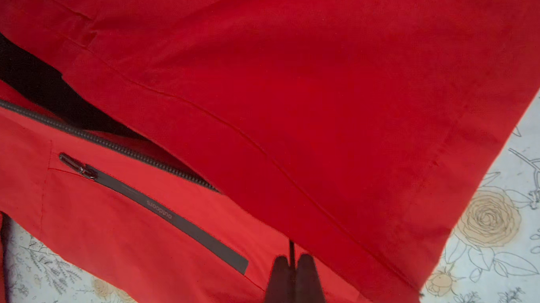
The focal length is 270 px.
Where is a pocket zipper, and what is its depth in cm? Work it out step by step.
Pixel: (84, 170)
Edge pixels: (60, 152), (247, 266)
Size in pixels = sqrt((247 - 60)^2 + (266 - 152)^2) = 219 px
True size ≈ 18.5 cm
Depth = focal length * true size / size in pixels = 270 * 18.5 / 219 = 22.8 cm
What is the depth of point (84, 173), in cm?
22.8
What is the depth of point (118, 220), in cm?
23.6
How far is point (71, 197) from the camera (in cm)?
24.6
